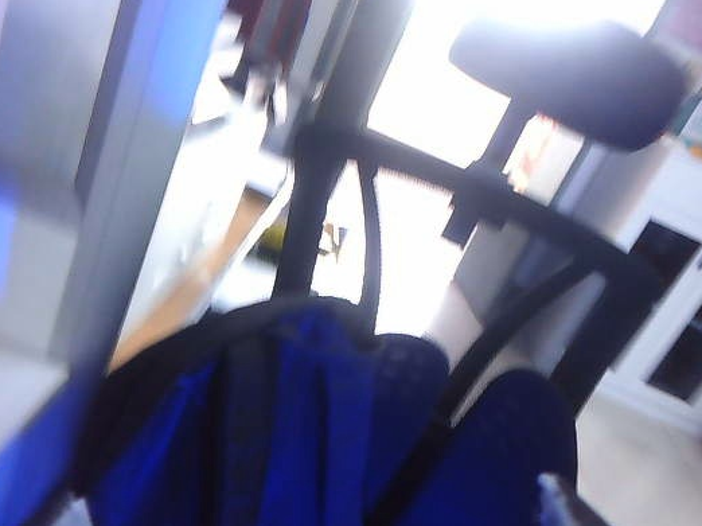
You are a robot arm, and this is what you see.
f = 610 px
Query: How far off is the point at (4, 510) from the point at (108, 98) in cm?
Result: 43
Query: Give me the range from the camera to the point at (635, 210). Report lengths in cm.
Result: 288
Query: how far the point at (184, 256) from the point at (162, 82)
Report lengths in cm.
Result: 39
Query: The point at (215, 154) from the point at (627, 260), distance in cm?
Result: 56
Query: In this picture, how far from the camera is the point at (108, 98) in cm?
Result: 47
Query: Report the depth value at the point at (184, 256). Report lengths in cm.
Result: 82
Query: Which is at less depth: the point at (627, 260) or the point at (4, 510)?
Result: point at (4, 510)
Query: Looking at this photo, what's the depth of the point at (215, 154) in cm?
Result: 75
